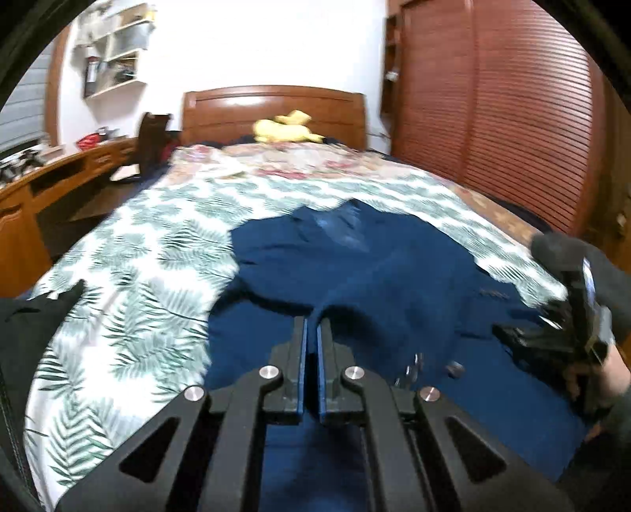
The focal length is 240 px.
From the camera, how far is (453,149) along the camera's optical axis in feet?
3.385

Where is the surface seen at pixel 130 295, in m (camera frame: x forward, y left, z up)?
(0.272, 0.261, -0.048)

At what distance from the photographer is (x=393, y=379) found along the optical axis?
0.633ft

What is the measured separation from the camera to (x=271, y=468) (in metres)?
0.122

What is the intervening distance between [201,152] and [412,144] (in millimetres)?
1353

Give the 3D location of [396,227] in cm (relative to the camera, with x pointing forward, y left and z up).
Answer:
(50.7, -18.3, 7.6)

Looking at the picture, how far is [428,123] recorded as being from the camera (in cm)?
117.7

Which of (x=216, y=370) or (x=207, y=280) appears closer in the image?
(x=216, y=370)

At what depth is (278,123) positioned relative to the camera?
147.6cm

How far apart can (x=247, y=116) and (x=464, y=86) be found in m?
1.429

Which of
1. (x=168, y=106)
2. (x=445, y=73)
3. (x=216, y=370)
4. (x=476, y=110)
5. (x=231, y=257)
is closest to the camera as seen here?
(x=216, y=370)

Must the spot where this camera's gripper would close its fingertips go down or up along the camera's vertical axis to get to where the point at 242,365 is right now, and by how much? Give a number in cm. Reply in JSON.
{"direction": "down", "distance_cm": 6.2}

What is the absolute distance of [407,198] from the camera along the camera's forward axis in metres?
0.740

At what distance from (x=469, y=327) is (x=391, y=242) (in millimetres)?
234

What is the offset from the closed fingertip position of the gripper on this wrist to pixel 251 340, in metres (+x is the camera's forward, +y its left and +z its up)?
(0.104, 0.063, -0.046)

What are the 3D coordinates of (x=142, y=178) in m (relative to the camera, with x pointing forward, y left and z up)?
(0.907, 0.825, 0.405)

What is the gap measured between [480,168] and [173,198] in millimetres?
1266

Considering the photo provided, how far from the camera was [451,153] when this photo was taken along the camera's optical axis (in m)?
1.047

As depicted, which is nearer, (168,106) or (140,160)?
(140,160)

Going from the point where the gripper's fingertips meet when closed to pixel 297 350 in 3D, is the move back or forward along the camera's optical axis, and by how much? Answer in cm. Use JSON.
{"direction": "back", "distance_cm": 4.3}

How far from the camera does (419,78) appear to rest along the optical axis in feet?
3.702

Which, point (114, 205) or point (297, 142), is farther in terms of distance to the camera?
point (297, 142)

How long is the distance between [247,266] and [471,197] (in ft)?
2.638

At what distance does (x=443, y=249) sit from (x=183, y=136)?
1.795m

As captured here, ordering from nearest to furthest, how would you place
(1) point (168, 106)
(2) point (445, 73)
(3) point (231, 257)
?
(3) point (231, 257) → (2) point (445, 73) → (1) point (168, 106)

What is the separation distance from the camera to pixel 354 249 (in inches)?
16.47

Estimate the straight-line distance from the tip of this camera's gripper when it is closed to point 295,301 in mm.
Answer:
147
